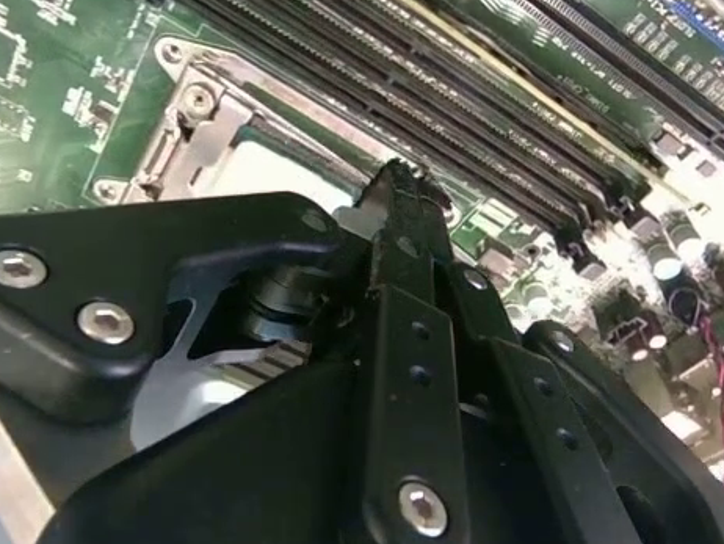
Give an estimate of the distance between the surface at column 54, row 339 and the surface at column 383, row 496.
3.8 centimetres
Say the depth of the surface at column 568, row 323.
22.3 centimetres
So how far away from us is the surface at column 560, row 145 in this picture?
17.3 centimetres
